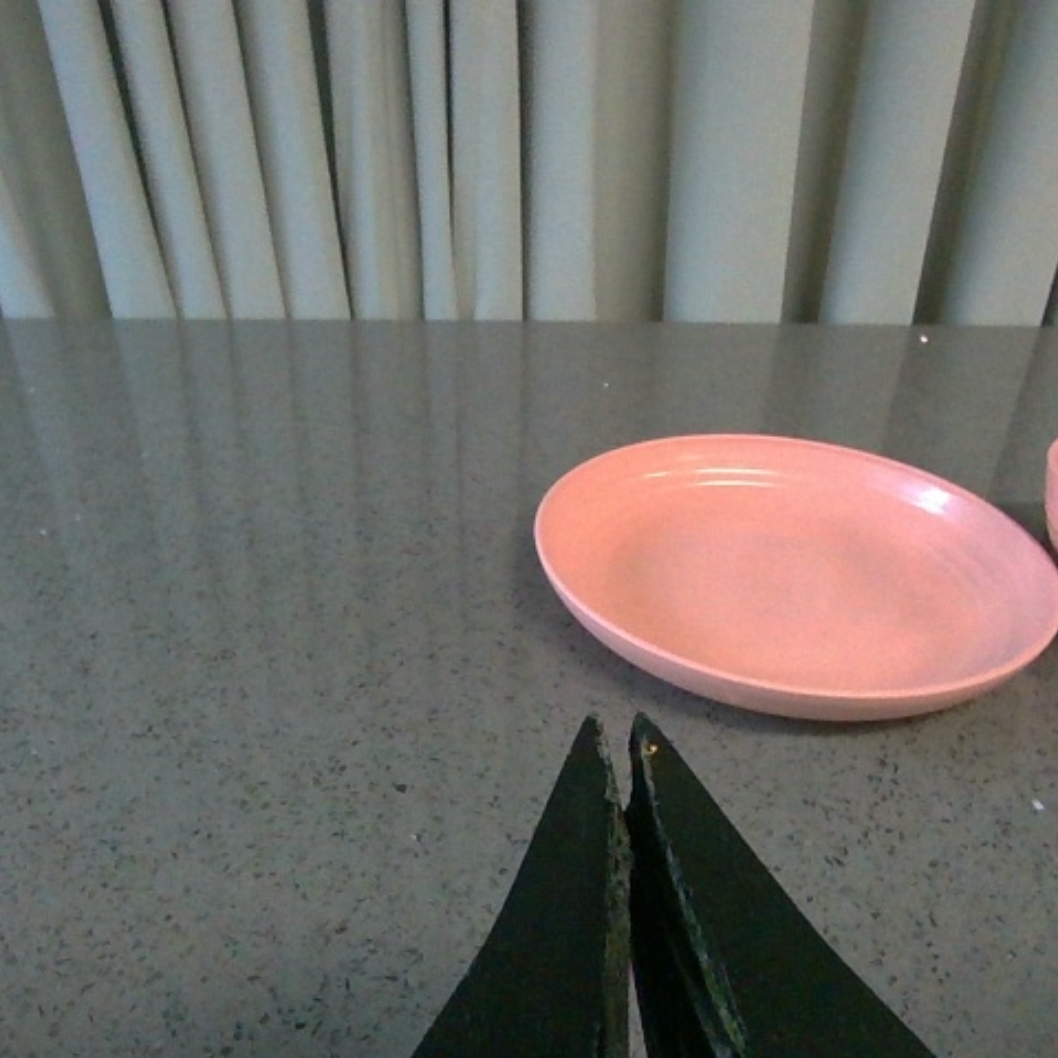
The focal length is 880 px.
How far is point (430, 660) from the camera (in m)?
0.31
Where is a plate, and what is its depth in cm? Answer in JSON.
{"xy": [776, 574], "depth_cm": 36.1}
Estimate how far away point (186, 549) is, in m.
0.39
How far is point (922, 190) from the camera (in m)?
0.66
